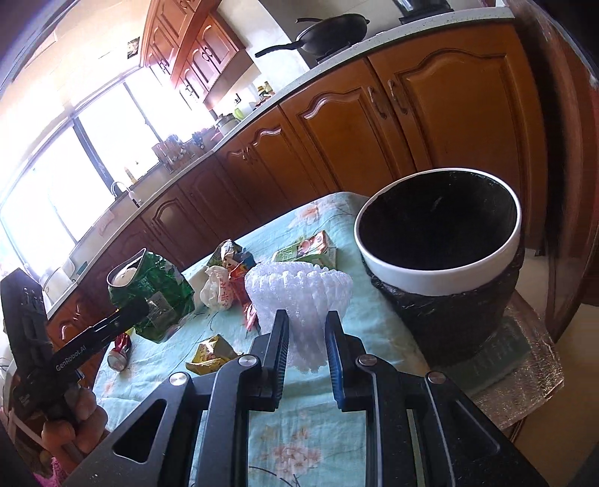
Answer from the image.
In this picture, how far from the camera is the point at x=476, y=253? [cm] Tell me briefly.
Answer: The point at x=476, y=253 is at a depth of 27.9 cm.
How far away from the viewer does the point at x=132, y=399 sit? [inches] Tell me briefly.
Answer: The distance from the camera to the point at x=132, y=399 is 10.6 in.
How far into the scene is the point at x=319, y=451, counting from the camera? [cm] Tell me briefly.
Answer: The distance between the lens and the point at x=319, y=451 is 12.5 cm.
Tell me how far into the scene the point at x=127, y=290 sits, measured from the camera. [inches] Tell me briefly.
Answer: The distance from the camera to the point at x=127, y=290 is 6.1 in.
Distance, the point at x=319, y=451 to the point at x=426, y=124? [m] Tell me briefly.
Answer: Between the point at x=319, y=451 and the point at x=426, y=124, the distance is 0.740 m.
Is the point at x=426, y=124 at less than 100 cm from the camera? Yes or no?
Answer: Yes.
